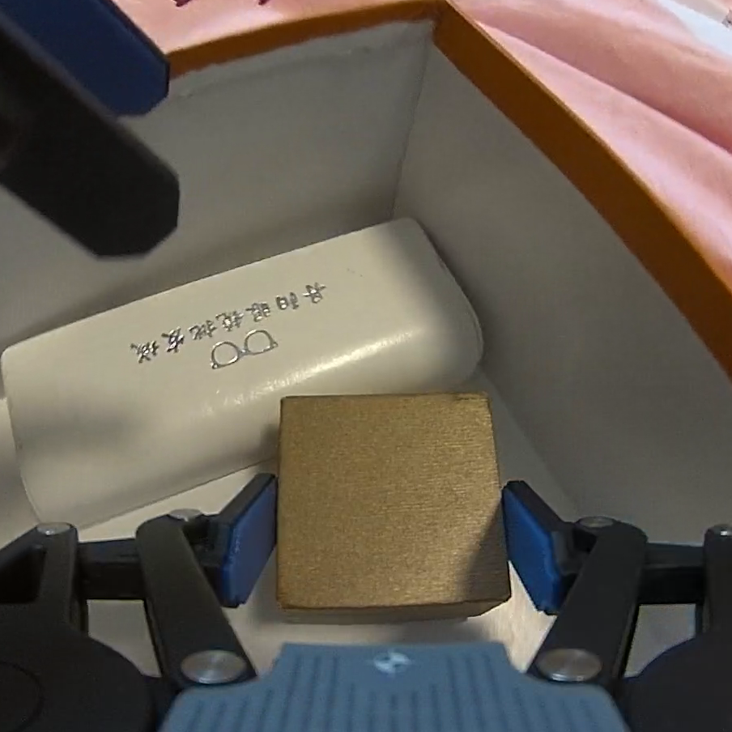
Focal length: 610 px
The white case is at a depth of 17.9cm.
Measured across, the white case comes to 6.3cm.
